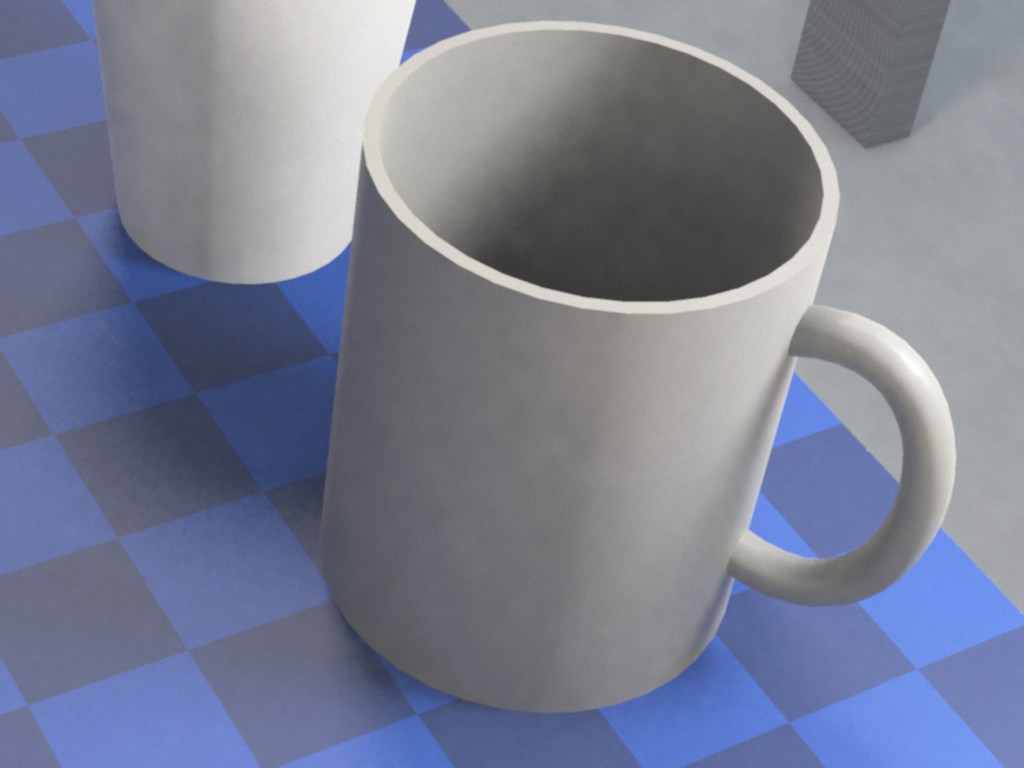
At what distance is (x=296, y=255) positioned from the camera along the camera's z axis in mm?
555

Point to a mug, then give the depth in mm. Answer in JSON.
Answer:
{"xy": [573, 423], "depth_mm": 416}

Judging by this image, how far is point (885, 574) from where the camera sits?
0.453 m

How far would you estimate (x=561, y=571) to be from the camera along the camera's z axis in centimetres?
44.2

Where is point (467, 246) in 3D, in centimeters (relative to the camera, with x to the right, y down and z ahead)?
(-0.9, -2.9, 49.3)

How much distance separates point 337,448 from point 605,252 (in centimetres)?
7.7

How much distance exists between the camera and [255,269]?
0.554 meters

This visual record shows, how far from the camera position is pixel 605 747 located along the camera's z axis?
466 millimetres

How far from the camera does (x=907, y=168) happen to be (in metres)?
2.189

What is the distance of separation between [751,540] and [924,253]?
1.662 m

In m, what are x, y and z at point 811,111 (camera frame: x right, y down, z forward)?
(0.290, -0.264, 2.239)

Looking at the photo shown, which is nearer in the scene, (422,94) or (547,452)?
(547,452)

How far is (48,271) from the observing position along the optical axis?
0.551 metres

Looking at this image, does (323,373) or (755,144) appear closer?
(755,144)

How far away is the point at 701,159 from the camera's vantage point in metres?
0.474

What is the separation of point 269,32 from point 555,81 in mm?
69

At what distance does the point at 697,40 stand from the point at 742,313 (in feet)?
6.337

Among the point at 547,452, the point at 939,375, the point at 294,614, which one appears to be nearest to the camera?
the point at 547,452
